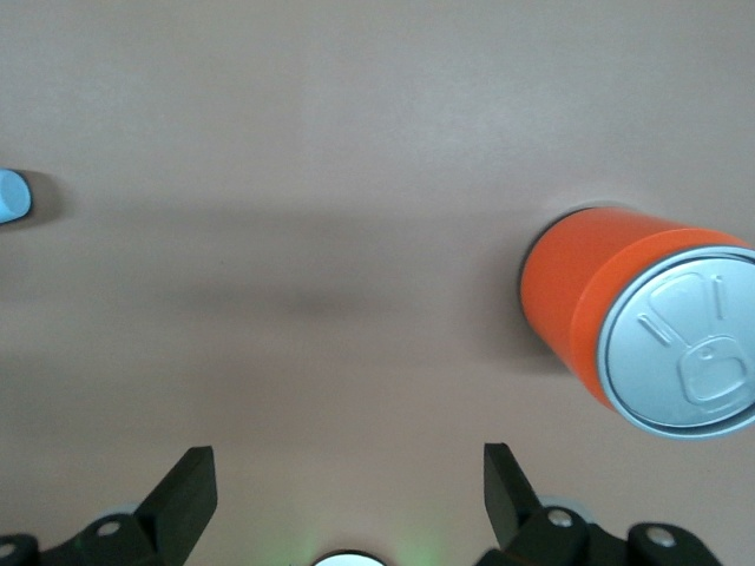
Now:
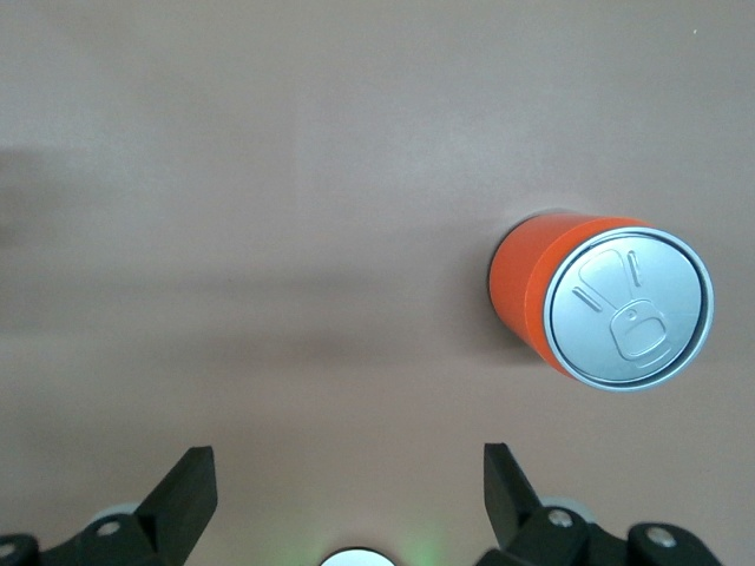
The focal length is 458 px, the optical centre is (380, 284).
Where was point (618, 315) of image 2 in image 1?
[691, 352]
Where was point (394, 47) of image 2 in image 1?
out of view
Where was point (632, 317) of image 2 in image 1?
[708, 356]
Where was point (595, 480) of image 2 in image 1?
[613, 499]
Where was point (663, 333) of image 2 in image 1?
[742, 375]
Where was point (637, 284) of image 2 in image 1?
[720, 317]
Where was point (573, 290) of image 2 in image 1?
[639, 319]
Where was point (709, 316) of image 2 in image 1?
out of view
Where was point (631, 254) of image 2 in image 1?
[718, 280]
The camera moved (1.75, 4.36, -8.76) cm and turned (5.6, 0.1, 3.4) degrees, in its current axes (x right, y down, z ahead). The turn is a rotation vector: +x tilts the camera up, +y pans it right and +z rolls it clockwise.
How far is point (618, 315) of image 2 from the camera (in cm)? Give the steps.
In image 1: (691, 352)
Lens distortion: small
Corrected for the turn = (691, 352) rotated by (-5.6, -0.1, -3.4) degrees = (700, 379)
Disparity in x = 700 − 618 = 82 px
Pixels from centre = 700 − 380 = 320 px
Depth = (focal length × move right − pixels from centre × move ahead) ÷ disparity = (458 × 1.75 − 320 × (-8.76)) ÷ 82 = (801.5 − (-2803.2)) ÷ 82 = 3604.7 ÷ 82 = 44.0 cm
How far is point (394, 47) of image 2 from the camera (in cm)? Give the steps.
In image 1: out of view, so can't triangulate
Estimated depth ≈ 58.9 cm
